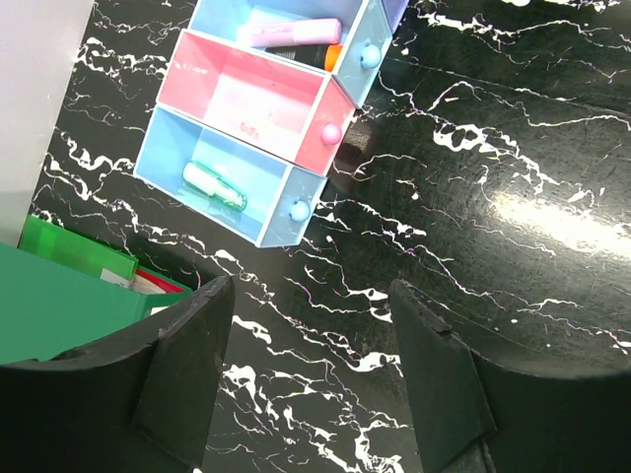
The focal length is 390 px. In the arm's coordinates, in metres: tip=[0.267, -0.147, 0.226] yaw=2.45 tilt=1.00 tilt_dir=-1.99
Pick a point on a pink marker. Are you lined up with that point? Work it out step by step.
Pink marker: at (306, 32)
Where the gripper would land if lowered straight down: (405, 280)
Gap right in the picture ≈ -0.088 m
Gap up in the picture ≈ 0.239 m
Picture right, in the arm's axes = (cos(yaw), sin(yaw)) = (cos(2.45), sin(2.45)) = (-0.770, 0.638)
Picture up, in the arm's axes = (-sin(yaw), cos(yaw)) = (-0.638, -0.770)
Move = gap right · picture right + gap up · picture up = -0.088 · (-0.770, 0.638) + 0.239 · (-0.638, -0.770) = (-0.085, -0.240) m
Goal = tip + move = (0.267, -0.147) + (-0.085, -0.240) = (0.182, -0.387) m
Distance to move = √((-0.085)² + (-0.240)²) = 0.255 m
Lined up (within 0.02 m)? 0.255 ≥ 0.02, so no
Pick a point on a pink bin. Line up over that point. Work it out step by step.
Pink bin: at (288, 108)
Where the gripper would land if lowered straight down: (405, 280)
Gap right in the picture ≈ -0.115 m
Gap up in the picture ≈ 0.173 m
Picture right, in the arm's axes = (cos(yaw), sin(yaw)) = (cos(2.45), sin(2.45)) = (-0.770, 0.638)
Picture up, in the arm's axes = (-sin(yaw), cos(yaw)) = (-0.638, -0.770)
Move = gap right · picture right + gap up · picture up = -0.115 · (-0.770, 0.638) + 0.173 · (-0.638, -0.770) = (-0.022, -0.207) m
Goal = tip + move = (0.267, -0.147) + (-0.022, -0.207) = (0.245, -0.354) m
Distance to move = √((-0.022)² + (-0.207)²) = 0.208 m
Already lined up (within 0.02 m)? 0.208 ≥ 0.02, so no
